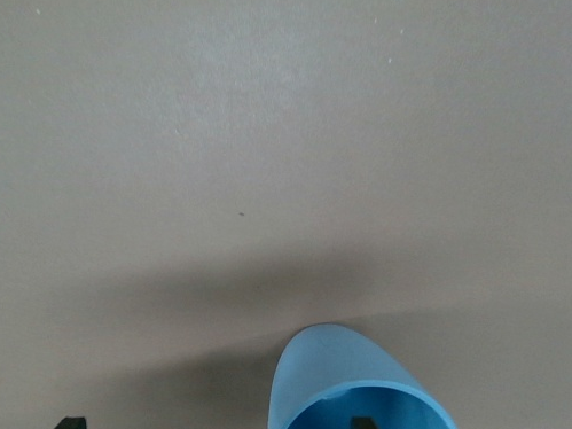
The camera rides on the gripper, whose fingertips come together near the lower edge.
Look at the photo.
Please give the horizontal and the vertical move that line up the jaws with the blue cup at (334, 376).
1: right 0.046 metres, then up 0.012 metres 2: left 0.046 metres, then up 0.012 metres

1

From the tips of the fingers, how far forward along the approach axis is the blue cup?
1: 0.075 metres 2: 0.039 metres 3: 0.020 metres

3

